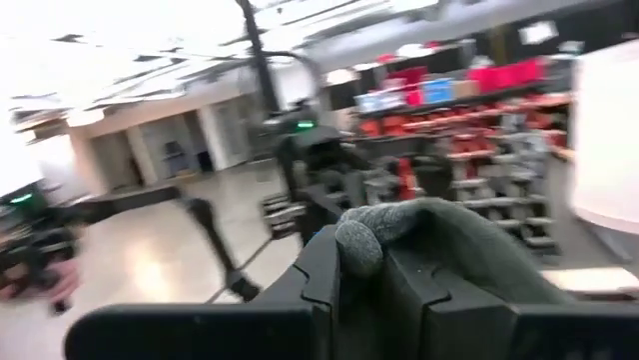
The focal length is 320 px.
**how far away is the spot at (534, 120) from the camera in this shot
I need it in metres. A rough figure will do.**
2.0

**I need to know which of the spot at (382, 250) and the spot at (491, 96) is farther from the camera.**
spot at (491, 96)

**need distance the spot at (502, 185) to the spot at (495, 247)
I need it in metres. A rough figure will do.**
2.5

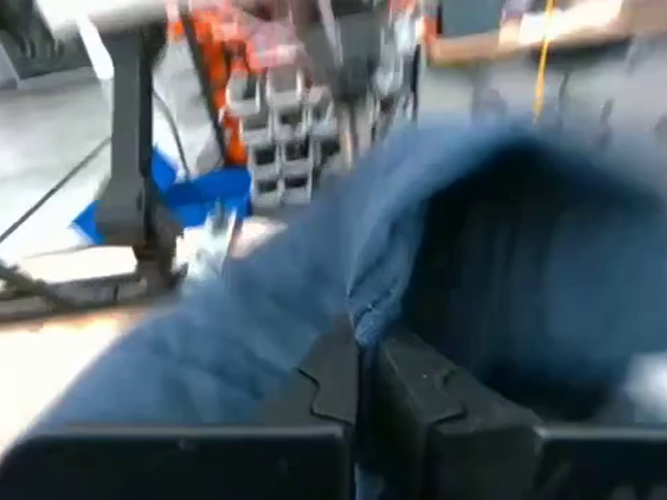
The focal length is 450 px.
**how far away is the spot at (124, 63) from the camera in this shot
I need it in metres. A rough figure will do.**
0.6

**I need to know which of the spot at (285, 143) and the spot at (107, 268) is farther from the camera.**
spot at (285, 143)

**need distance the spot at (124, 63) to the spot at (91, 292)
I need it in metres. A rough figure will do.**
0.3

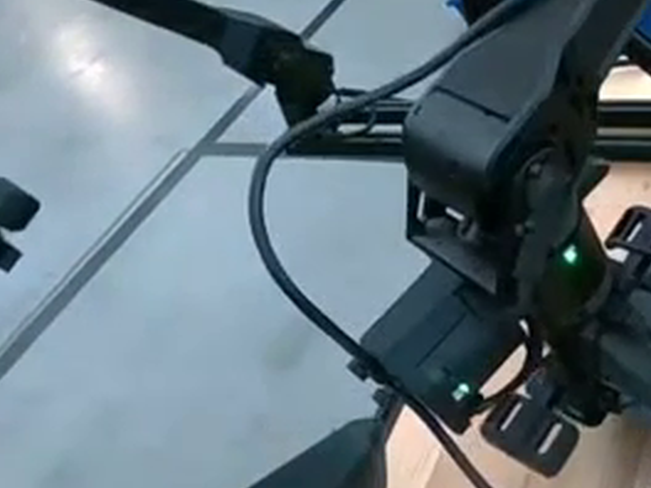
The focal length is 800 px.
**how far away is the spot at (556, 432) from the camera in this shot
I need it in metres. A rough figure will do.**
0.4

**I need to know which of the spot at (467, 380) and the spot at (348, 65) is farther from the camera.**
spot at (348, 65)

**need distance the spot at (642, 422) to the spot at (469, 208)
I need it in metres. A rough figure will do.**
0.3

